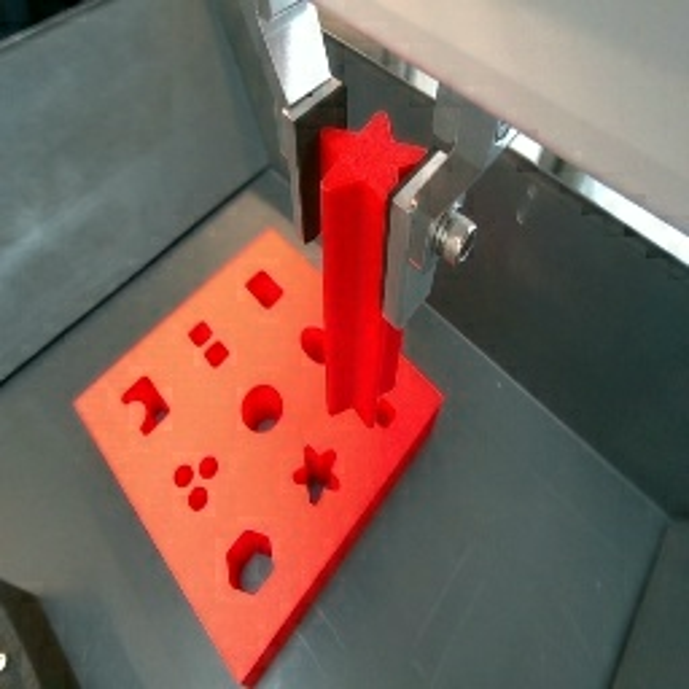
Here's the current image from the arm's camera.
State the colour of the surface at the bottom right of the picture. The surface is grey.
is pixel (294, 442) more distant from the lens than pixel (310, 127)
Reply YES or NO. YES
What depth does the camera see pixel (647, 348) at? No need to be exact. The depth of pixel (647, 348) is 0.33 m.
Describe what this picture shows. A metal gripper holds a red star-shaped peg above a red board with variously shaped holes, which lies on a grey surface.
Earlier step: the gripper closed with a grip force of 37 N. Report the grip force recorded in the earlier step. The grip force was 37 N.
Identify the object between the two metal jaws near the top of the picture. It is a long peg with a star-shaped cross-section.
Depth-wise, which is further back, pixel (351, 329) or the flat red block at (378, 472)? When pixel (351, 329) and the flat red block at (378, 472) are compared by camera distance, the farther is the flat red block at (378, 472).
